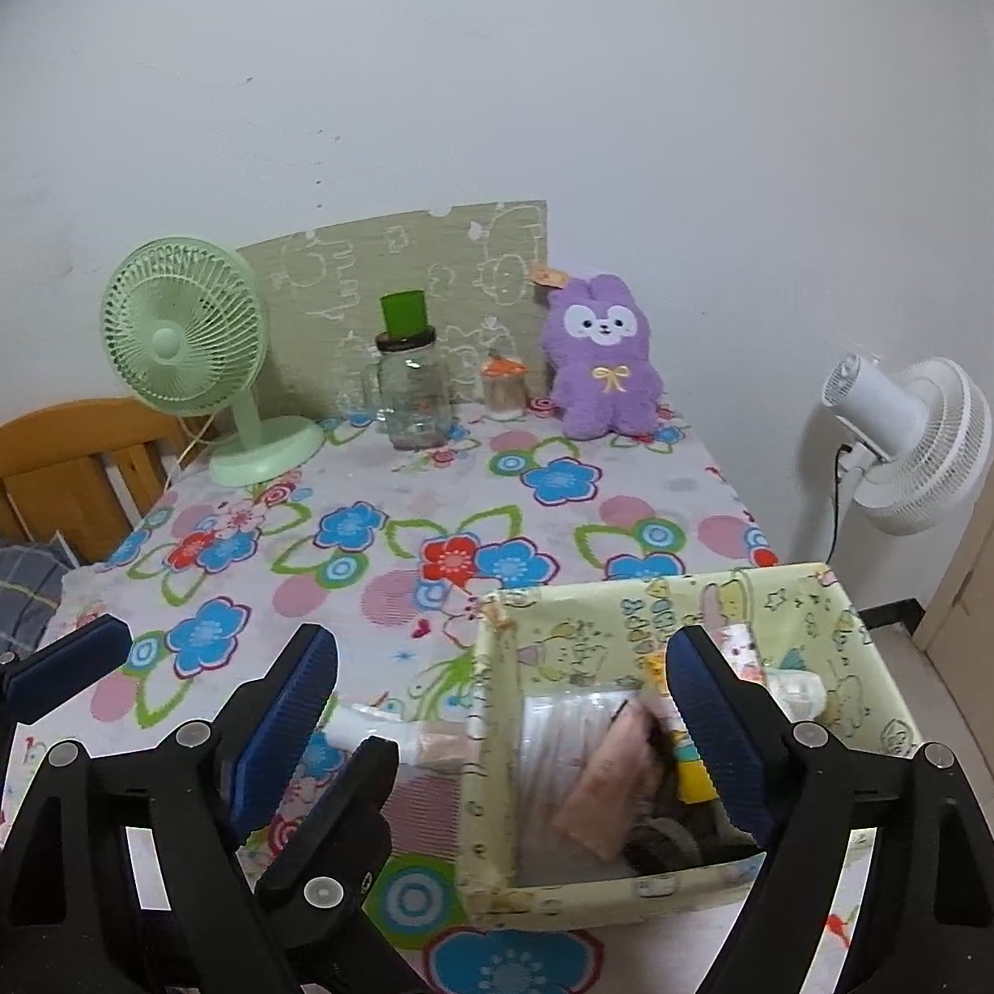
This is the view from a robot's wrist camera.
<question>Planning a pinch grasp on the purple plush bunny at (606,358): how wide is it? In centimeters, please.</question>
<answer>12.8cm.</answer>
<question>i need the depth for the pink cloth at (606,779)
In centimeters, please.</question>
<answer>21.7cm.</answer>
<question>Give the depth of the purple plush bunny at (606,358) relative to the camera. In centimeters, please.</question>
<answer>55.6cm.</answer>
